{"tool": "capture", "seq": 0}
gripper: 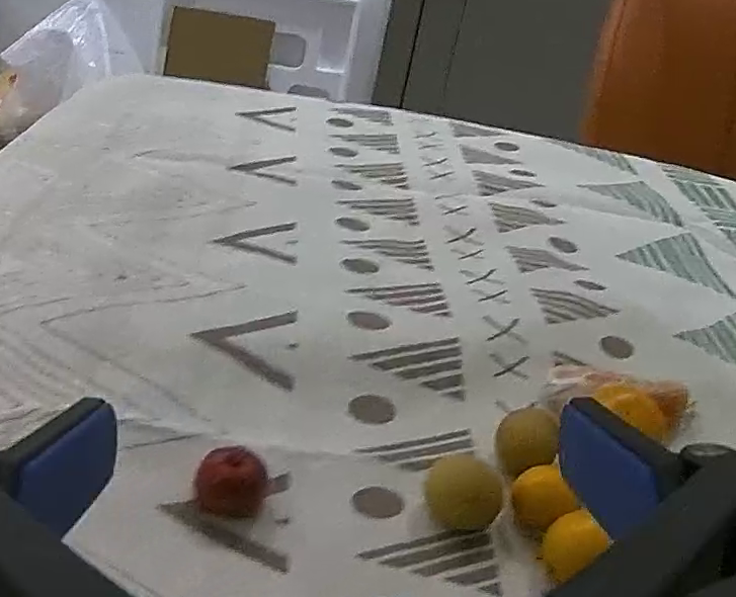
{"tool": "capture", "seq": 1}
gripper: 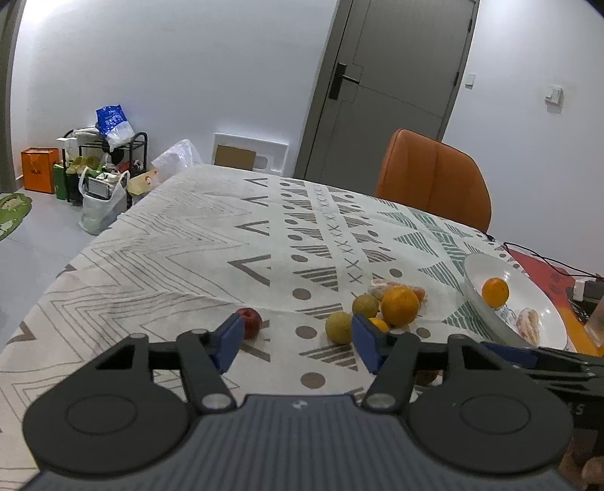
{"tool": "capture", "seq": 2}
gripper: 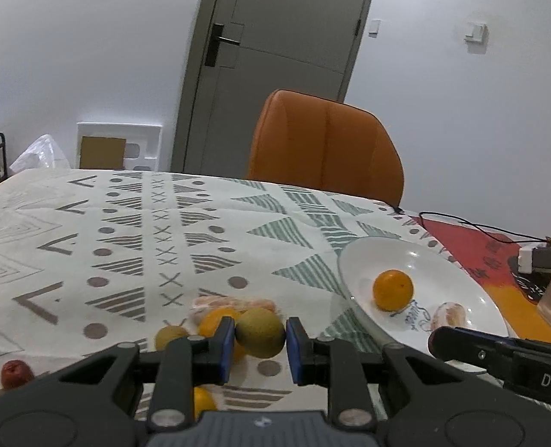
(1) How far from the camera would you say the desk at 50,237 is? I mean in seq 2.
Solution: 27.2 cm.
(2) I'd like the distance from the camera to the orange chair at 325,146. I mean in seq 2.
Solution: 84.6 cm.
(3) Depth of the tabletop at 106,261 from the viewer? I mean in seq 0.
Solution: 33.8 cm.
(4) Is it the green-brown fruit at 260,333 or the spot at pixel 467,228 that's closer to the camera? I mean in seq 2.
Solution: The green-brown fruit at 260,333.
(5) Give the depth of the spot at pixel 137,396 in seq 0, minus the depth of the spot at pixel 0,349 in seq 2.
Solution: 12.6 cm.
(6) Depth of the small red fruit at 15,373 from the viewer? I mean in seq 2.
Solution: 12.8 cm.
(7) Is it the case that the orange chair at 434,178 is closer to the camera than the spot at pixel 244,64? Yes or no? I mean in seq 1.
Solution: Yes.
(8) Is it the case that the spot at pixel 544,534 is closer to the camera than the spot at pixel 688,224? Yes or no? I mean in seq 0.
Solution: Yes.
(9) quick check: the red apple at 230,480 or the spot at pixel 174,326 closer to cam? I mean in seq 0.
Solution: The red apple at 230,480.
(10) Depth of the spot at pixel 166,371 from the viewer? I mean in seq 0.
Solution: 28.6 cm.
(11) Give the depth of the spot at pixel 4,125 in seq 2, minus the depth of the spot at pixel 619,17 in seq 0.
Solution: 48.1 cm.
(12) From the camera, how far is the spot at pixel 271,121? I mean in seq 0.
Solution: 51.1 cm.
